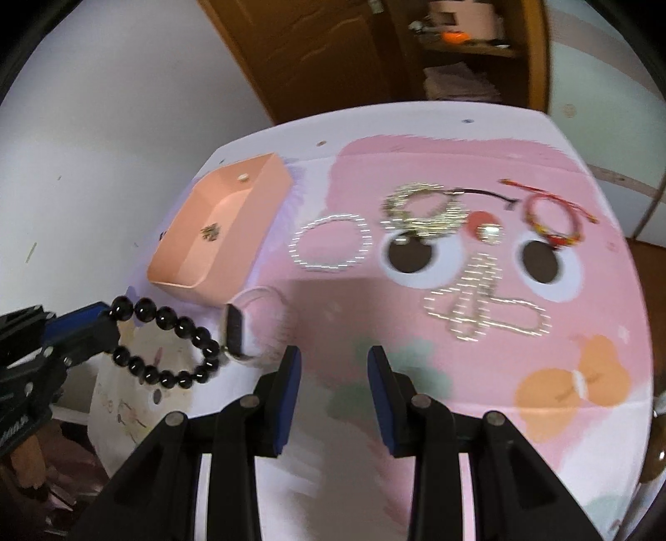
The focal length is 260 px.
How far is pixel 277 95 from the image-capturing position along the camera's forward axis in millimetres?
1153

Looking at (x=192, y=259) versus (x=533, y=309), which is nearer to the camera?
(x=533, y=309)

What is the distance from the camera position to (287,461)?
143 mm

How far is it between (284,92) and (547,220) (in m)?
1.507

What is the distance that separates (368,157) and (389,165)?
0.032m

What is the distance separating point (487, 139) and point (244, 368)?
1.192 feet

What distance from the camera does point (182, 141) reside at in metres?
0.797

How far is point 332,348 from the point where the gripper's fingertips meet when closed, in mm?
48

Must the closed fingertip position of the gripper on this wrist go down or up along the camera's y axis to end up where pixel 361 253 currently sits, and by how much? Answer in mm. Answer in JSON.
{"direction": "up", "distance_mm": 64}

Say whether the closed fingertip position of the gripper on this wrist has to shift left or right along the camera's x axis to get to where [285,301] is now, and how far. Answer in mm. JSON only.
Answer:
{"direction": "left", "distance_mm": 41}

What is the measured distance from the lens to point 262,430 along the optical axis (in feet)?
0.231

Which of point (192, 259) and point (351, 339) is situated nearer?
point (351, 339)

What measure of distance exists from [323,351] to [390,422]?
10.6 centimetres

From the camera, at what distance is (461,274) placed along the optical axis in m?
0.171

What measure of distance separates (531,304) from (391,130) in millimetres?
276

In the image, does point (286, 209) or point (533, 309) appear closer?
point (533, 309)

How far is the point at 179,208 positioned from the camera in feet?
1.276

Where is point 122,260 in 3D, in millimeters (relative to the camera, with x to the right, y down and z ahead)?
(-722, -89, 646)

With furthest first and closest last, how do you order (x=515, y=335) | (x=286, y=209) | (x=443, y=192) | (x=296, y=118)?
(x=296, y=118) → (x=286, y=209) → (x=443, y=192) → (x=515, y=335)

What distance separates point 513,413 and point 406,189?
0.662 feet

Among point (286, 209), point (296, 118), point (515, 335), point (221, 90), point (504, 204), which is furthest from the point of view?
point (296, 118)

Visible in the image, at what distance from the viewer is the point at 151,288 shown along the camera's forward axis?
30.0cm

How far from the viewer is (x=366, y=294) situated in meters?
0.189

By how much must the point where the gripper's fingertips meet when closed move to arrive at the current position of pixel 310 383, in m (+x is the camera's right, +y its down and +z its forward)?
(-0.017, 0.031, 0.039)

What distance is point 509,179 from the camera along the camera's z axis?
0.196 m

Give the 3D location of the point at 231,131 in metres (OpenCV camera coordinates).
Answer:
(-0.518, -0.785, 1.037)

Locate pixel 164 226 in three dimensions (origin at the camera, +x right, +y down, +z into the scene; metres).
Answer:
(-0.308, -0.110, 0.380)
